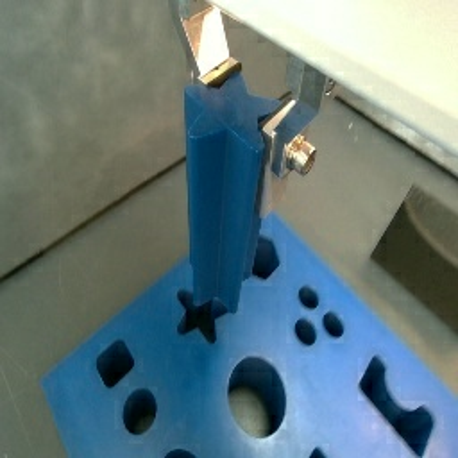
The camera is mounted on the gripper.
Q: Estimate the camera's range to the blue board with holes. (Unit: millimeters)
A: 215 millimetres.
